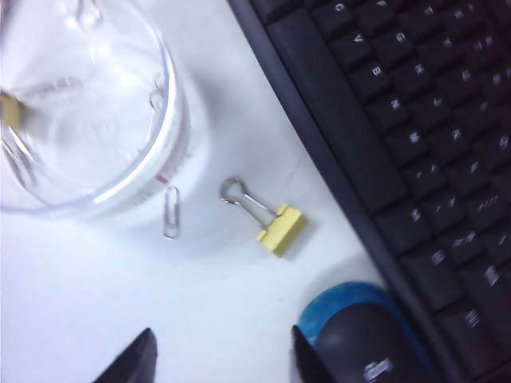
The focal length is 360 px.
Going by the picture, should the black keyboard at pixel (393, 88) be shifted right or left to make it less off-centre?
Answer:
Left.
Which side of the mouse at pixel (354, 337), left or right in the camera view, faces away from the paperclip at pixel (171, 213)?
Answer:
Right.
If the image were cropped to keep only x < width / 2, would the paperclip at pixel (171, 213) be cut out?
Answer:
No.
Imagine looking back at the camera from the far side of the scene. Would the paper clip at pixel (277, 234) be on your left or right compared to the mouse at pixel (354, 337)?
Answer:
Right.
